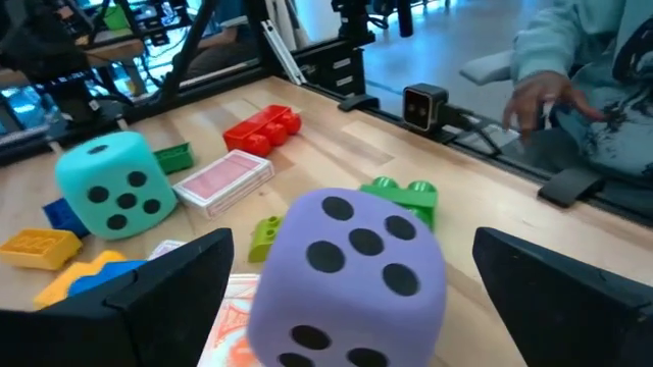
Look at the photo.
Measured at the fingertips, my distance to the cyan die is 10.9 inches.
